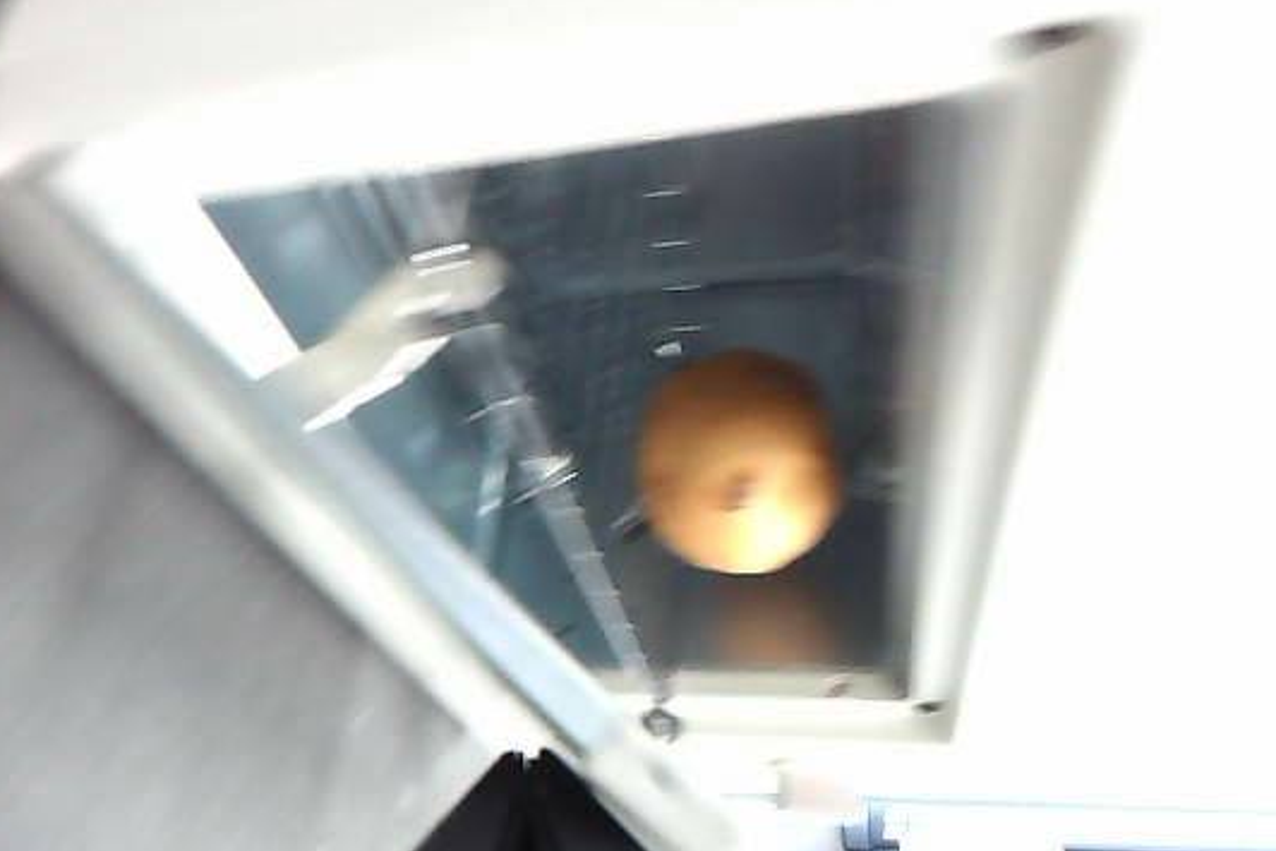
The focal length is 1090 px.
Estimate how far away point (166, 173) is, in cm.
17.9
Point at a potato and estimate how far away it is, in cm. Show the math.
Location: (742, 461)
Endpoints: (636, 460), (837, 466)
Span in the image = sqrt((837 - 636)^2 + (466 - 460)^2) = 201 px
Actual span: about 5.7 cm
Distance from the camera = focal length * actual span / span in the image = 1090 * 5.7 / 201 = 30.9 cm
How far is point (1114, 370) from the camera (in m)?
0.203
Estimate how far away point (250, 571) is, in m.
0.327
